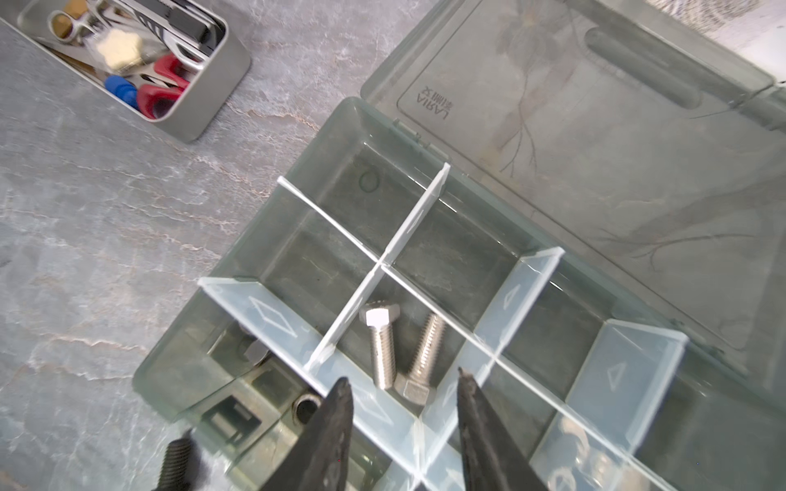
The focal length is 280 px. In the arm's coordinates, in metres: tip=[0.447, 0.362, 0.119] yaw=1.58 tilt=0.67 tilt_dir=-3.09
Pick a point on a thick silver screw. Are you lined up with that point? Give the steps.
Thick silver screw: at (413, 384)
Where the gripper would land if it went straight down: (405, 348)
Offset right in the picture ~ 0.006 m
Offset up in the picture ~ -0.016 m
Picture right, in the arm's axes = (cos(yaw), sin(yaw)) = (cos(1.58), sin(1.58)) = (-0.009, 1.000)
Picture up, in the arm's axes = (-sin(yaw), cos(yaw)) = (-1.000, -0.009)
Move = offset right * picture right + offset up * picture up = 0.006 * (-0.009, 1.000) + (-0.016) * (-1.000, -0.009) = (0.016, 0.006) m
Target = tip + move = (0.447, 0.362) + (0.016, 0.006) = (0.463, 0.368) m
Length of the move = sqrt(0.016**2 + 0.006**2) = 0.017 m
Lined up (within 0.02 m)? 0.017 < 0.02, so yes
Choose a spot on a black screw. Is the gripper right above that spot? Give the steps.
Black screw: at (178, 449)
Where the gripper would land if it went straight down: (405, 348)
Offset right in the picture ~ -0.146 m
Offset up in the picture ~ -0.059 m
Picture right, in the arm's axes = (cos(yaw), sin(yaw)) = (cos(1.58), sin(1.58)) = (-0.009, 1.000)
Picture up, in the arm's axes = (-sin(yaw), cos(yaw)) = (-1.000, -0.009)
Move = offset right * picture right + offset up * picture up = -0.146 * (-0.009, 1.000) + (-0.059) * (-1.000, -0.009) = (0.060, -0.145) m
Target = tip + move = (0.447, 0.362) + (0.060, -0.145) = (0.507, 0.217) m
Length of the move = sqrt(0.060**2 + (-0.145)**2) = 0.157 m
Lined up (within 0.02 m)? 0.157 >= 0.02, so no
